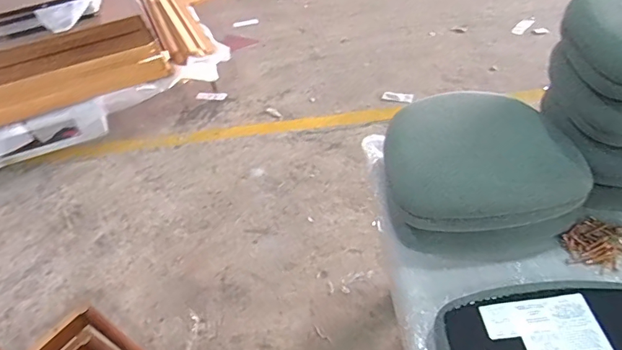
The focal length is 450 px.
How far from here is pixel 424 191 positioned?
3.278ft

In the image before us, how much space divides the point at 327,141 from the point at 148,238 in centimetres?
122.8

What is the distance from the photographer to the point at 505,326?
0.87 meters

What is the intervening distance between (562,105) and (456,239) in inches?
16.22

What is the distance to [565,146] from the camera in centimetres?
106.8

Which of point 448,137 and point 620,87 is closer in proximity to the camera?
point 620,87

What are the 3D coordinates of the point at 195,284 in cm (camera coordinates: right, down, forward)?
(-55.2, 52.3, 213.5)

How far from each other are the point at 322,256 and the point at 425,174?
1235 millimetres

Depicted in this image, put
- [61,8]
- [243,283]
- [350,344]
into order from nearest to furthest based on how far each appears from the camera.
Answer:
[350,344] < [243,283] < [61,8]

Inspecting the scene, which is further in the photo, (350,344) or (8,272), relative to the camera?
(8,272)

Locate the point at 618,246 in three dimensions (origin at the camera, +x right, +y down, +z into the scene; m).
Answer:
(0.728, 0.169, 1.057)

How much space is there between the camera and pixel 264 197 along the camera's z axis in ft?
8.22

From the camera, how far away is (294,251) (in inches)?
87.25

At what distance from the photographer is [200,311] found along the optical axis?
2014 millimetres

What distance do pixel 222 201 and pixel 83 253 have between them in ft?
2.49

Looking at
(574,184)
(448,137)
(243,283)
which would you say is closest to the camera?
(574,184)

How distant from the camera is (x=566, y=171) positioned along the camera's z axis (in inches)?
40.33

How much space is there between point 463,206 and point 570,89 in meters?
0.39

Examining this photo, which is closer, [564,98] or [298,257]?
[564,98]

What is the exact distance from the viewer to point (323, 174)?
8.566ft

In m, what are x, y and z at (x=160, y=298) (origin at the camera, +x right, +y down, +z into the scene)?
(-0.702, 0.577, 2.086)

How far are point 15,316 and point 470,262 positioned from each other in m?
2.13

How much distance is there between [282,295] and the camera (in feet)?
6.66
